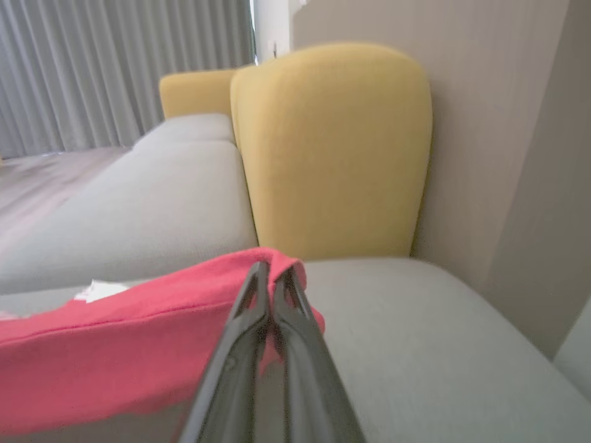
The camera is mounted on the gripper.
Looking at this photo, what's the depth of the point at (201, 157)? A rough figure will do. 1.18 meters
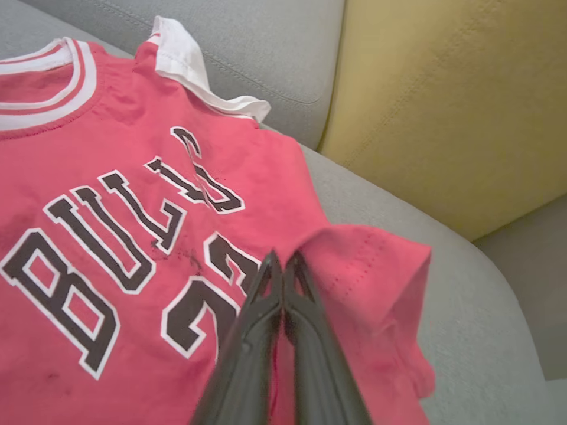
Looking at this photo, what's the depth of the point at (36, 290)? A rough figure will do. 0.12 meters
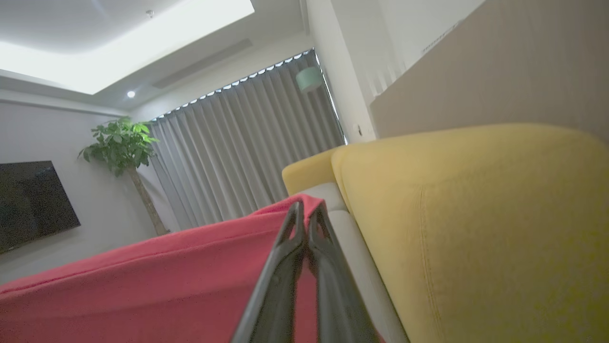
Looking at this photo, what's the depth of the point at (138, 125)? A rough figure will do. 3.09 meters
